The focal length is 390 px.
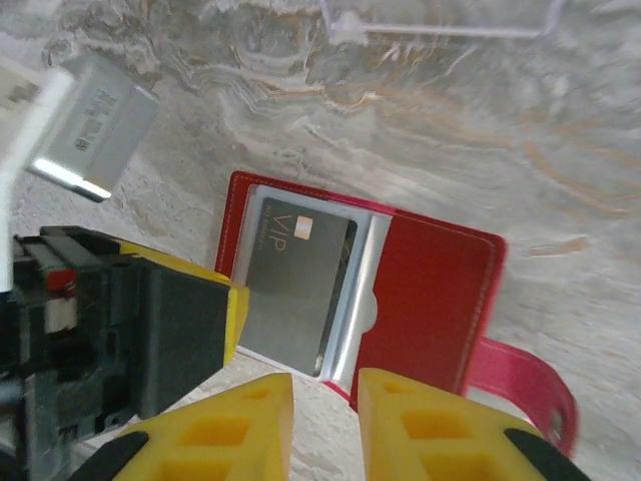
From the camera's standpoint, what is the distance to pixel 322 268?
0.201m

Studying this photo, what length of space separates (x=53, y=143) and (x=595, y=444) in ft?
0.808

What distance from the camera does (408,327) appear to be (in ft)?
0.612

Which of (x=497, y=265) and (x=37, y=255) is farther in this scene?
(x=497, y=265)

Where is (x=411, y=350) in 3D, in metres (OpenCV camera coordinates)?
(0.043, 0.052, 0.186)

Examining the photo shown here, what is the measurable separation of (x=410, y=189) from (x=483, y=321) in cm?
7.1

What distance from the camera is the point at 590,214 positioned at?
17.1 cm

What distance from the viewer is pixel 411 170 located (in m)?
0.196

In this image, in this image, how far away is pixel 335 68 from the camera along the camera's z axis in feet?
0.673

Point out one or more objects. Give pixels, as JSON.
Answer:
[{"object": "clear plastic tray", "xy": [441, 25]}]

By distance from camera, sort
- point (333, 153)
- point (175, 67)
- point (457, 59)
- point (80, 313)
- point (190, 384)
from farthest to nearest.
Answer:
point (175, 67) > point (333, 153) > point (457, 59) > point (190, 384) > point (80, 313)

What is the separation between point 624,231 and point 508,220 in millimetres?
46

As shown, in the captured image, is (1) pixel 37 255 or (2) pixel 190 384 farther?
(2) pixel 190 384

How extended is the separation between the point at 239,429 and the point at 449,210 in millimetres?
151

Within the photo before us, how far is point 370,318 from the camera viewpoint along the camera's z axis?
0.639ft

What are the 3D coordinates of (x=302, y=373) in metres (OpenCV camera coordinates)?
(-0.010, 0.071, 0.211)

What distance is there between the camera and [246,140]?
0.226m

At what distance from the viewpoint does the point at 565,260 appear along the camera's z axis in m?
0.176
